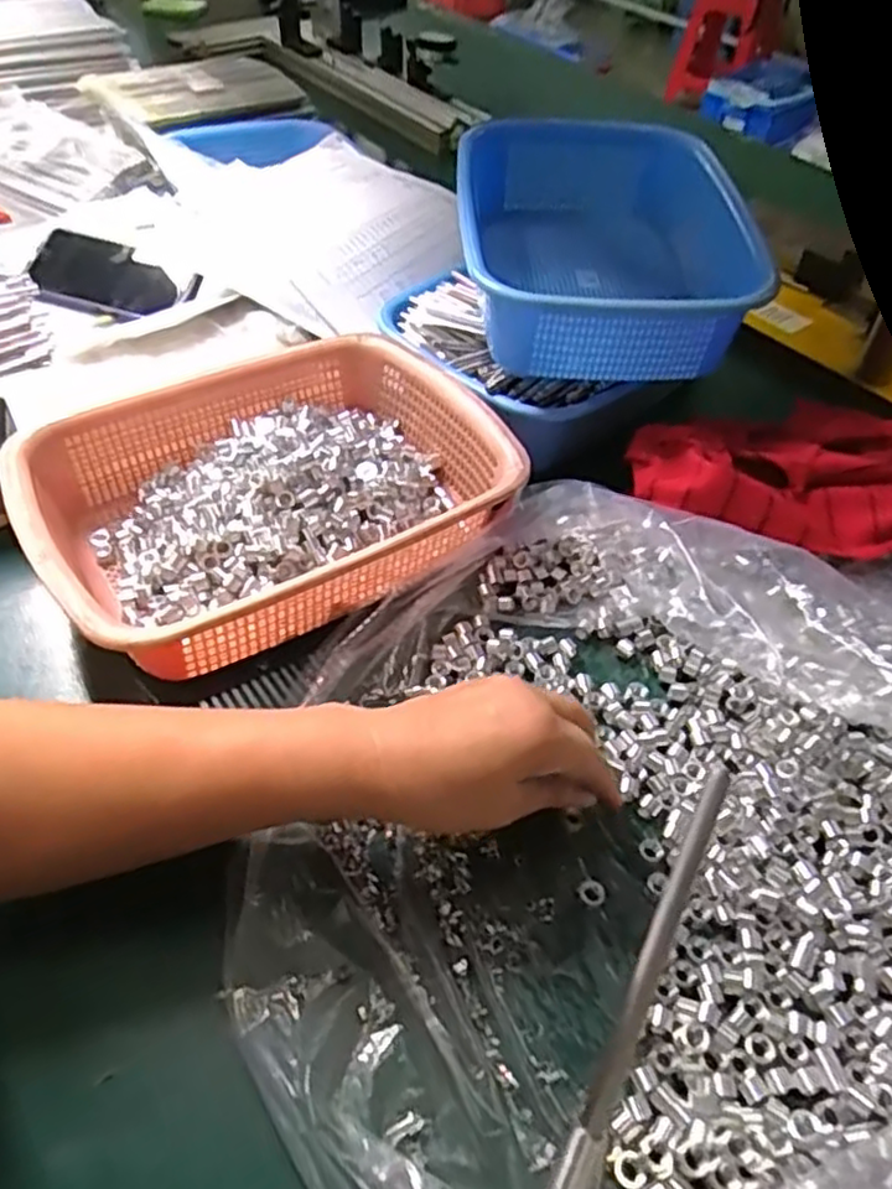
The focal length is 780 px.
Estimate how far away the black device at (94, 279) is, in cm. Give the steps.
Edges: (32, 261), (177, 298)
True size ~ 13.9 cm
Size in the image = sqrt((177 - 32)**2 + (298 - 261)**2) = 150 px
Depth = focal length * true size / size in the image = 780 * 13.9 / 150 = 72.3 cm
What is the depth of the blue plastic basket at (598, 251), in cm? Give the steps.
Edges: (462, 251), (770, 251)
True size ~ 23.6 cm
Size in the image = 770 - 462 = 308 px
Depth = focal length * true size / size in the image = 780 * 23.6 / 308 = 59.8 cm
